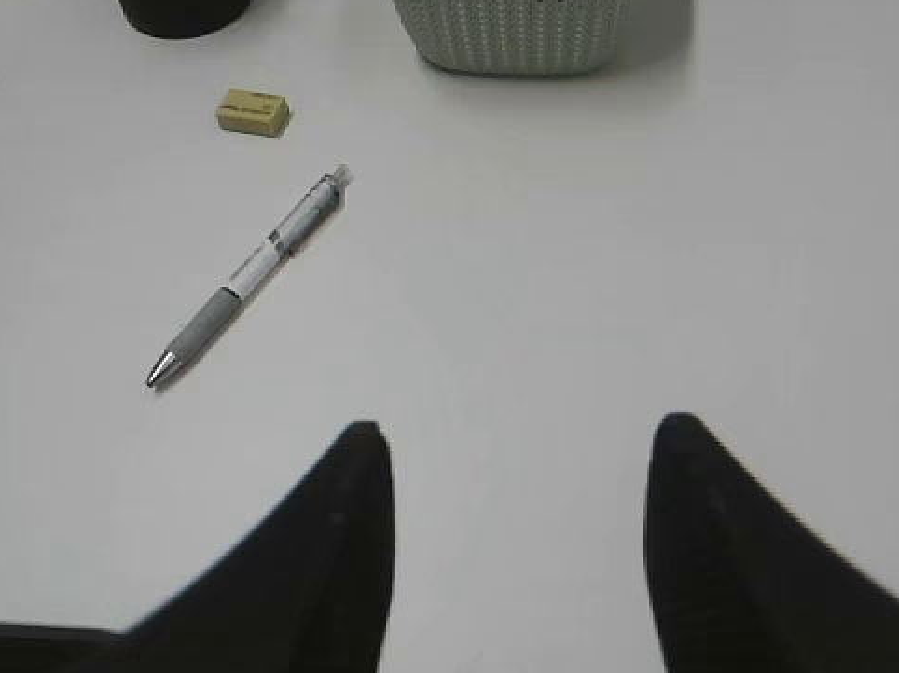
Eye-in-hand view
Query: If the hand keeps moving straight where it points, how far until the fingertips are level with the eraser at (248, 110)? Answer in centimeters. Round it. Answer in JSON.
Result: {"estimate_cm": 39}
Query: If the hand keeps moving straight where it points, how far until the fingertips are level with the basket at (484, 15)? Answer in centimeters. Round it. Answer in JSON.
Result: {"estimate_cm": 40}
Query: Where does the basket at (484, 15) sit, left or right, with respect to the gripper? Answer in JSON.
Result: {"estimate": "left"}
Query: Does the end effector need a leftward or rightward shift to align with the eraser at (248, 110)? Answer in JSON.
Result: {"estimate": "left"}
